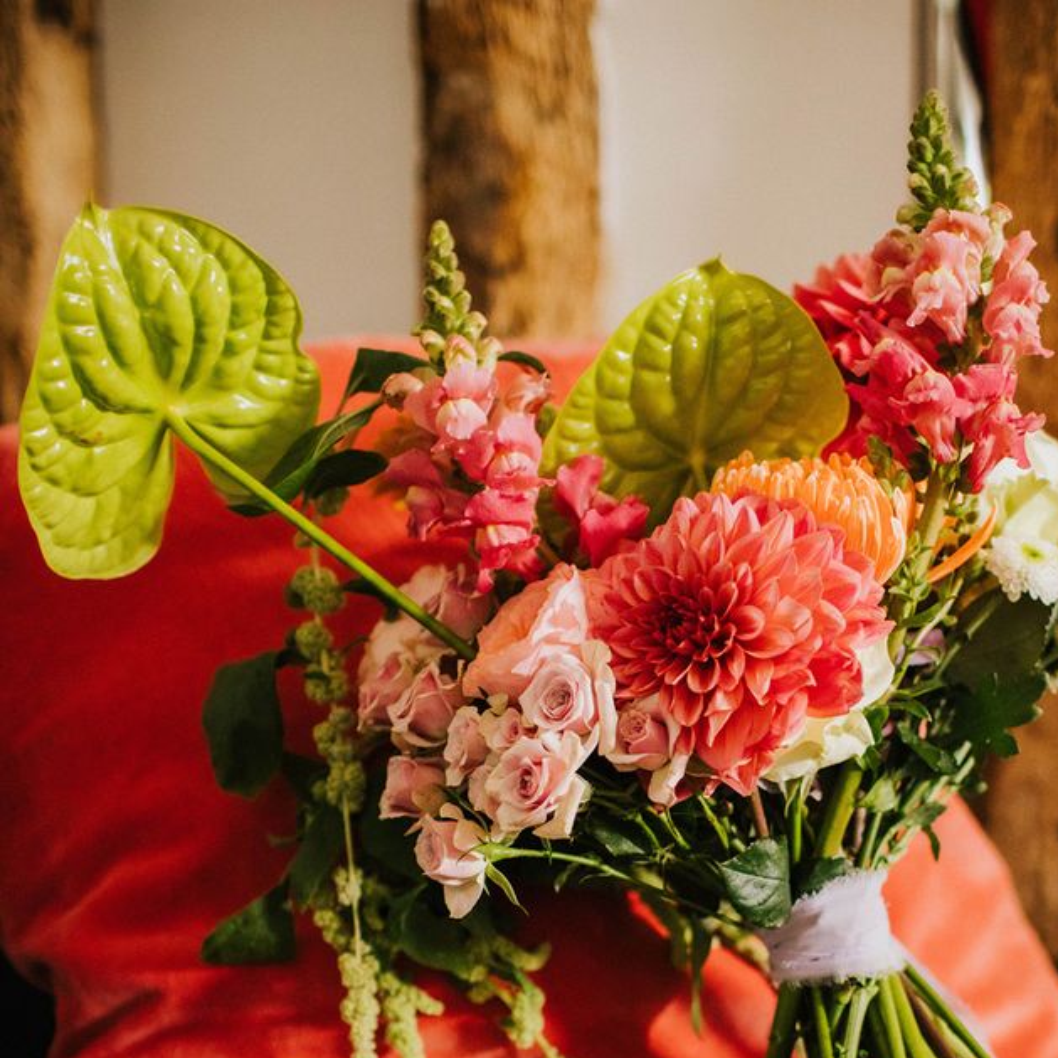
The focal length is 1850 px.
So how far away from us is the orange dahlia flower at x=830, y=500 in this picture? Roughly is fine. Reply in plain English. In camera coordinates, the orange dahlia flower at x=830, y=500 has a depth of 26 inches.
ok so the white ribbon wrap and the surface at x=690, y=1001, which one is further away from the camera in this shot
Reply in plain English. Of the white ribbon wrap and the surface at x=690, y=1001, the more distant from the viewpoint is the surface at x=690, y=1001.
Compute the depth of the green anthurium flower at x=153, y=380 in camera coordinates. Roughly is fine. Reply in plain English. In camera coordinates, the green anthurium flower at x=153, y=380 has a depth of 27 inches.
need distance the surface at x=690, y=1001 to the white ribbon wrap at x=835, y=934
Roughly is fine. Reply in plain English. The white ribbon wrap at x=835, y=934 lies at a distance from the surface at x=690, y=1001 of about 5 inches.
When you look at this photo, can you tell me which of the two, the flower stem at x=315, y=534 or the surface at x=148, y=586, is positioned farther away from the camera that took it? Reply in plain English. Ranking the flower stem at x=315, y=534 and the surface at x=148, y=586 by depth, the farther comes out as the surface at x=148, y=586.
